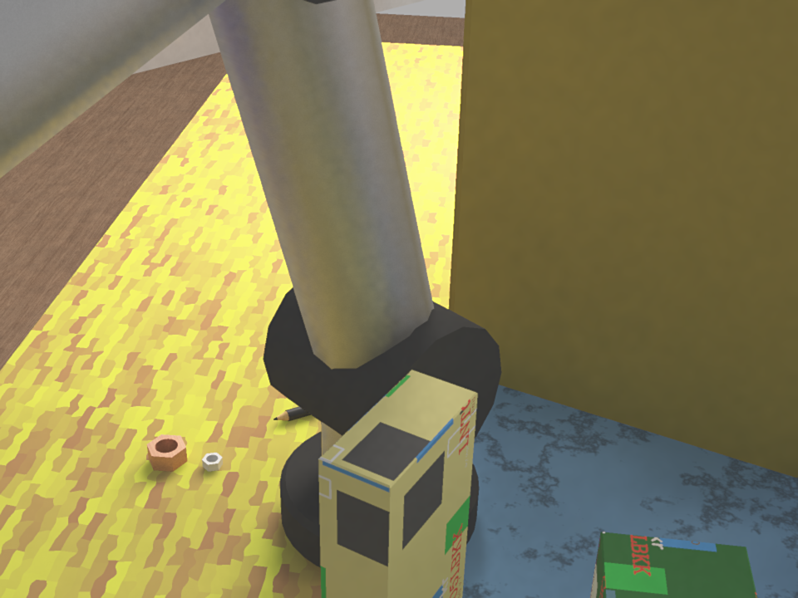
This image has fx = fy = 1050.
In camera coordinates, the surface at (362,198) has a depth of 548 millimeters.
From where the picture was taken, the nut @ (167,453) is about 772 millimeters away.
The extra depth of the surface at (741,354) over the surface at (431,517) is 226 millimeters.
The camera is separated from the surface at (312,595) by 674 millimeters.
The estimated depth of the surface at (71,441) from the camera is 802 millimeters.
